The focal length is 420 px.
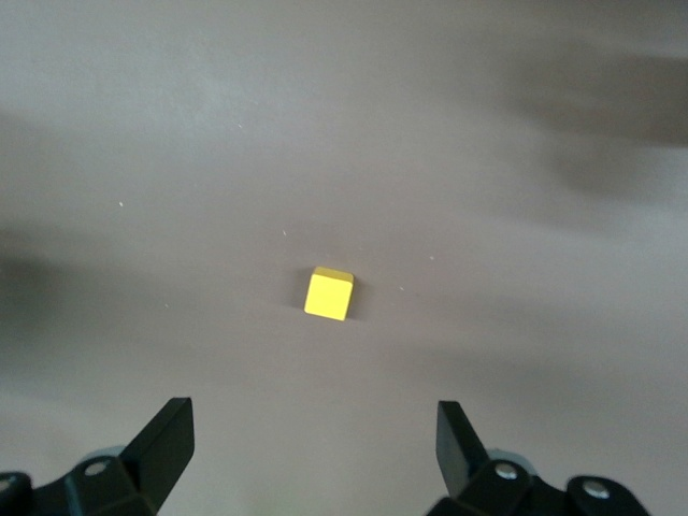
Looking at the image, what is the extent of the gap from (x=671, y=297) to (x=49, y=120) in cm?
82.5

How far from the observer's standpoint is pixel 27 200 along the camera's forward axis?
1.821ft

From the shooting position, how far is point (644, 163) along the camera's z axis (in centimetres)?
49.2

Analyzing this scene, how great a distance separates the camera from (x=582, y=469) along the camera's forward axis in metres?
0.574

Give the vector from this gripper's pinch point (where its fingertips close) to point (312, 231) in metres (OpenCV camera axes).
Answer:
(-0.034, -0.096, 0.373)

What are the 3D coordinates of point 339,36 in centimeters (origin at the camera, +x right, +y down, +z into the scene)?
(-0.9, -26.5, 48.9)

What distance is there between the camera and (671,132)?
0.484 metres

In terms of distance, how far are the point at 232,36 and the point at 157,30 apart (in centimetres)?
9.4

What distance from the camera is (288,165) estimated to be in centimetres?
52.2

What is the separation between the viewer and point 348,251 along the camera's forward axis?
0.539 m

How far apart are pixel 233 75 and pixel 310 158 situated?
13.6cm

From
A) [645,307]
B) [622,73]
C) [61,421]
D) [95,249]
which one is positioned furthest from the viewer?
[61,421]

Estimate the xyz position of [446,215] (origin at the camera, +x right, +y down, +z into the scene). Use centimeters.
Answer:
(12.5, -5.5, 52.1)

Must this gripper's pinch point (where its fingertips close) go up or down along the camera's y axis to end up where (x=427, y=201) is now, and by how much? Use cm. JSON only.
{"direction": "up", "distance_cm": 13.2}

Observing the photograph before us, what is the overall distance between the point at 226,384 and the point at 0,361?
13.34 inches

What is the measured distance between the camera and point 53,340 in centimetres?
59.3

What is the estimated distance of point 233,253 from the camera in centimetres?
54.9

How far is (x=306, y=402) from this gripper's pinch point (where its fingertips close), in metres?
0.446

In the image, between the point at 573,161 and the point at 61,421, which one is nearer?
the point at 573,161

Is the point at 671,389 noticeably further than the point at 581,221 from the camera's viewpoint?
Yes

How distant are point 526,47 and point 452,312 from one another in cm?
32.9

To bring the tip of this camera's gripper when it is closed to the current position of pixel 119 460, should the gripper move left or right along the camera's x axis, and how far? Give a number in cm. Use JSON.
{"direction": "left", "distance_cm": 5.2}

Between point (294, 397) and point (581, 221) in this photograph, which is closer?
point (581, 221)

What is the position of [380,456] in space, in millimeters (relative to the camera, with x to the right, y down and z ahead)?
(48, 282, 593)

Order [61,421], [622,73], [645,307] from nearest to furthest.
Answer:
[622,73] < [645,307] < [61,421]

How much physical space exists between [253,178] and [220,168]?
0.143ft

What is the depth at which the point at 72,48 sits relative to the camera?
513mm
